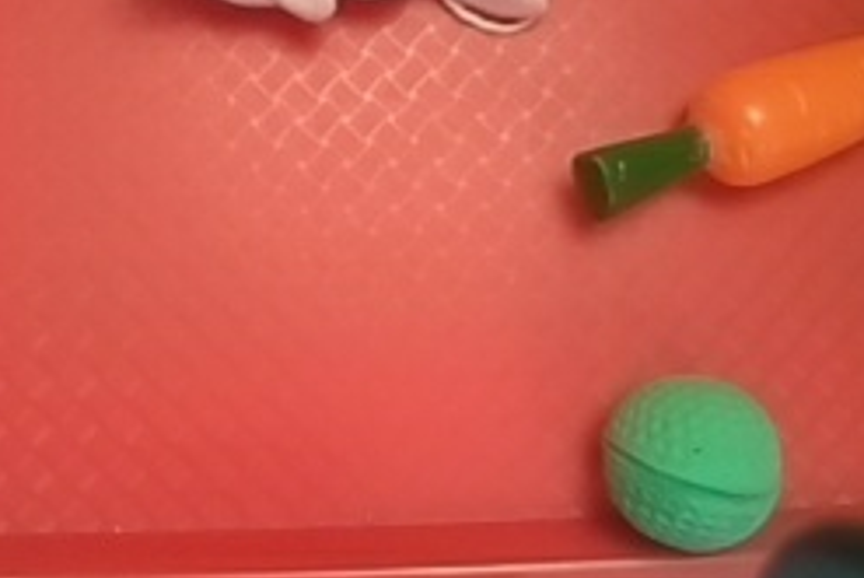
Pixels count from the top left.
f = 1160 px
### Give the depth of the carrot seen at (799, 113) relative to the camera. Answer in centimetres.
approximately 28.8 centimetres

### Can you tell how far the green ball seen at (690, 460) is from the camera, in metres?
approximately 0.266 metres

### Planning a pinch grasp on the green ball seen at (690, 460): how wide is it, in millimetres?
approximately 41 millimetres

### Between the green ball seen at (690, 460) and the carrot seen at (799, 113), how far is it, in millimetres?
approximately 92 millimetres

